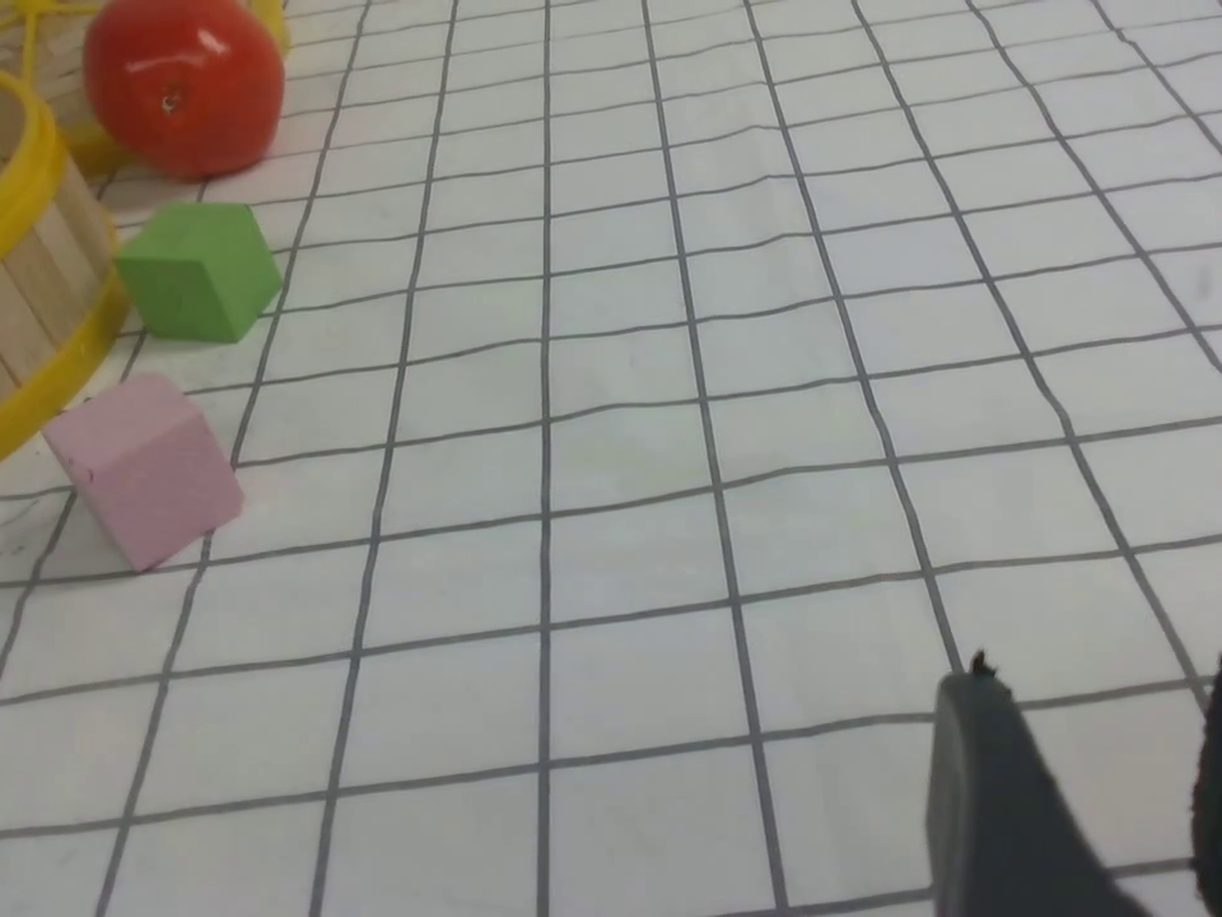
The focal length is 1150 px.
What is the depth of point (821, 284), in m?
0.373
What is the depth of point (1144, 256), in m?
0.359
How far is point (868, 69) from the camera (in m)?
0.474
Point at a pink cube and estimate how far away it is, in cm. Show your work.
Position in the image: (135, 447)
Edges: (103, 393), (193, 540)
Apparent size = √((193 - 103)² + (540 - 393)²) = 172 px
Actual size ≈ 4.6 cm
Distance = focal length · actual size / apparent size = 1150 · 4.6 / 172 = 30.8 cm
